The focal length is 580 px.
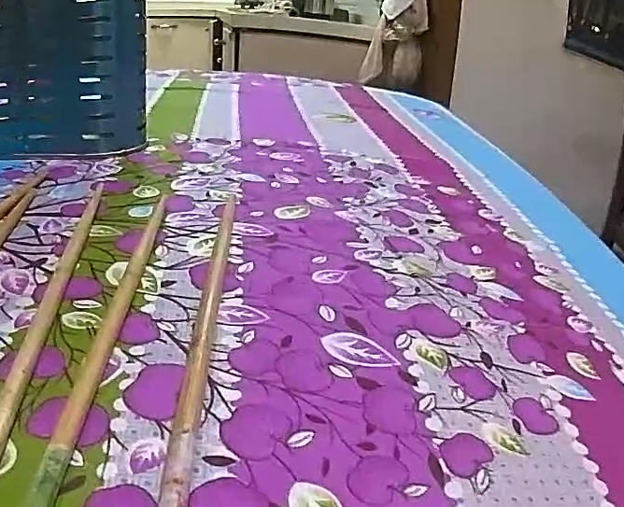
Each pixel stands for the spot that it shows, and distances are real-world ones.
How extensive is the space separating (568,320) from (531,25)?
1.550m

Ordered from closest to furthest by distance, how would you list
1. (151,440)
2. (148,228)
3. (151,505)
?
1. (151,505)
2. (151,440)
3. (148,228)

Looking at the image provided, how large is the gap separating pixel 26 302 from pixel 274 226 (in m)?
0.130

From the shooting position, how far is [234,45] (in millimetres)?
1725

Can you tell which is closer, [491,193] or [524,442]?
[524,442]

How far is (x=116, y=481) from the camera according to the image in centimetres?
13.2

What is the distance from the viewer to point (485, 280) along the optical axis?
0.277 m

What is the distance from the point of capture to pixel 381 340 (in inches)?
8.34

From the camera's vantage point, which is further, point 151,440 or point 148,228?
point 148,228

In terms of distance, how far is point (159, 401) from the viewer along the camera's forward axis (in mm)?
163

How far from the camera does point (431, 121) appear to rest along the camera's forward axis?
628 millimetres

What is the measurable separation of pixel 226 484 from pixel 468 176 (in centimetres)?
35.9

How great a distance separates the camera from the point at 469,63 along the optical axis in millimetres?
1532

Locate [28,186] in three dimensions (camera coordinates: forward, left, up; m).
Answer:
(0.303, 0.159, 0.046)

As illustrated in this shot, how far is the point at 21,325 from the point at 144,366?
0.053m

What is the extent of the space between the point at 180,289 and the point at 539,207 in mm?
300

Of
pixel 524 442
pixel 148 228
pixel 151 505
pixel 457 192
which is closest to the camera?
pixel 151 505

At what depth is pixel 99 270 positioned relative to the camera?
0.229 meters

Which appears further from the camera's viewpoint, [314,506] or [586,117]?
[586,117]

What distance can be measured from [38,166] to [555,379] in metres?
0.326

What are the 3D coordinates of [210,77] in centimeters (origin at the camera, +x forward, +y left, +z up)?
(71.8, 11.9, 23.2)

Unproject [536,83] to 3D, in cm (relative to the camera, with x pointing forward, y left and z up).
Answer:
(159.2, -69.1, 53.8)

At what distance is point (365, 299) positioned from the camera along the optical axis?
237 mm
